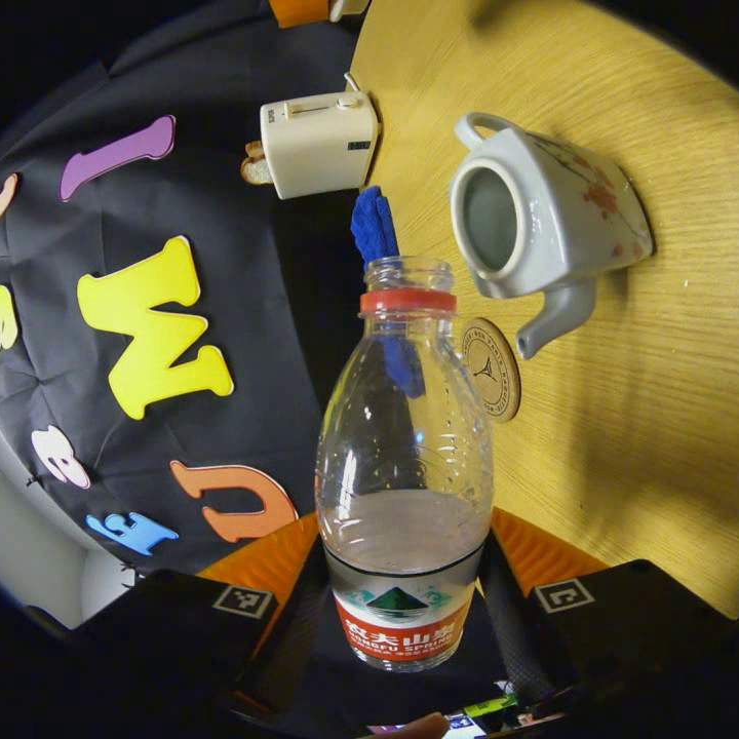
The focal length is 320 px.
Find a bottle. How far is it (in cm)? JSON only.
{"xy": [405, 427], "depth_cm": 8.7}
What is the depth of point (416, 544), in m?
0.084
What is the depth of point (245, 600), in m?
0.057
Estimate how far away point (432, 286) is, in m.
0.094
